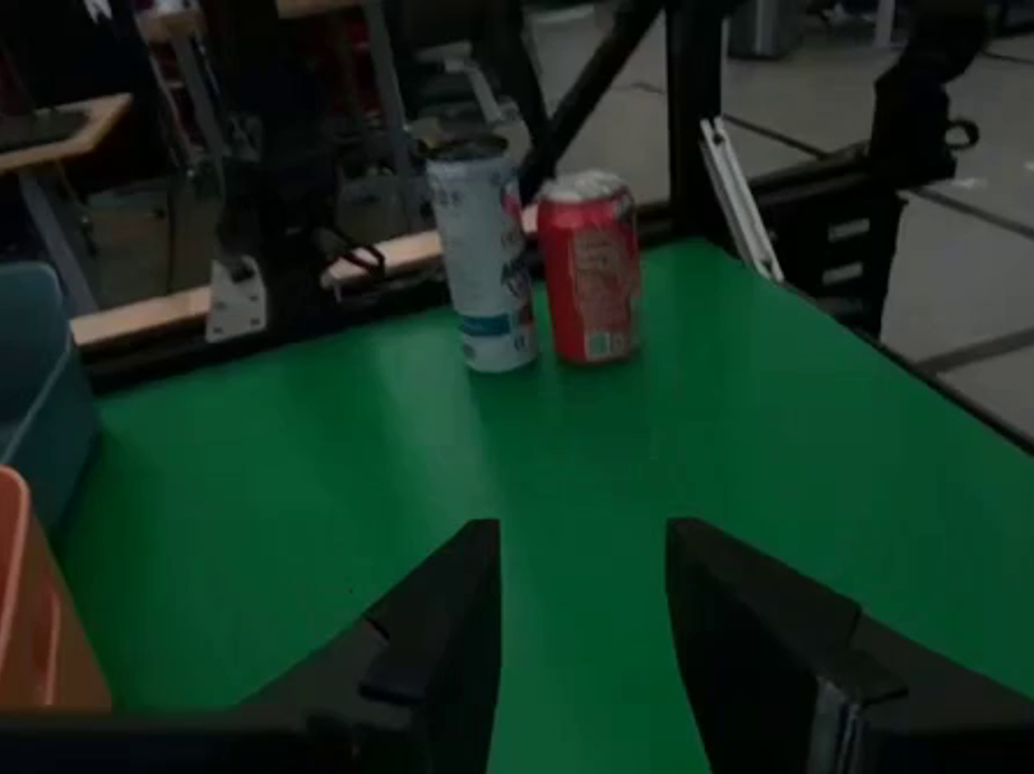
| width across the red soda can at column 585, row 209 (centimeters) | 6.0 |
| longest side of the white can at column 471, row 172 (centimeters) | 15.5 |
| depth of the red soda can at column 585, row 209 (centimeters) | 46.6 |
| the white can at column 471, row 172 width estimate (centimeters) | 5.4 |
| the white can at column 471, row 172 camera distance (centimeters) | 46.9 |
